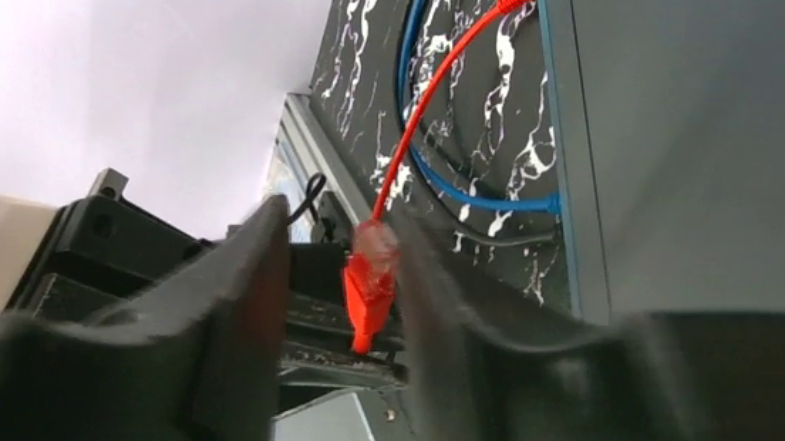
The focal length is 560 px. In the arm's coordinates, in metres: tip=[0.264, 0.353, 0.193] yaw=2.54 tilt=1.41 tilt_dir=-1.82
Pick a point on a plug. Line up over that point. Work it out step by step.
Plug: at (370, 288)
Spot straight below the gripper: (674, 241)
Error right in the picture ≈ 0.000 m
Error up in the picture ≈ -0.018 m
Picture right, in the arm's axes = (cos(yaw), sin(yaw)) = (cos(2.54), sin(2.54)) = (-0.824, 0.566)
Picture up, in the arm's axes = (-sin(yaw), cos(yaw)) = (-0.566, -0.824)
Move = error right · picture right + error up · picture up = 0.000 · (-0.824, 0.566) + (-0.018) · (-0.566, -0.824) = (0.010, 0.015) m
Target = tip + move = (0.264, 0.353) + (0.010, 0.015) = (0.274, 0.368) m
Distance to move = √(0.010² + 0.015²) = 0.018 m
Already lined up (within 0.02 m)? 0.018 < 0.02, so yes
